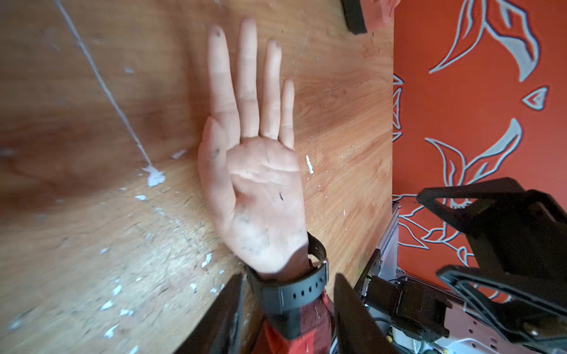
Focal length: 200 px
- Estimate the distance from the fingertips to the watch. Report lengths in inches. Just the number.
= 2.7
